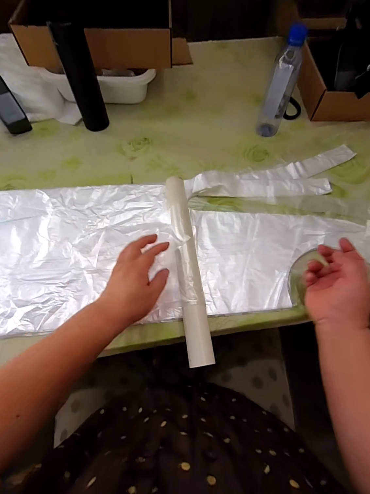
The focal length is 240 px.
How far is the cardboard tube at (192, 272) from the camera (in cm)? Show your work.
Edge pixels: (170, 177), (203, 366)
Physical span ≈ 35.0 cm
Span in the image = √((203 - 170)² + (366 - 177)²) = 192 px
Depth = focal length · physical span / span in the image = 240 · 35.0 / 192 = 43.8 cm
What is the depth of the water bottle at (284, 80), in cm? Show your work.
Edge pixels: (300, 23), (266, 137)
Physical span ≈ 27.0 cm
Span in the image = √((300 - 266)² + (137 - 23)²) = 119 px
Depth = focal length · physical span / span in the image = 240 · 27.0 / 119 = 54.5 cm
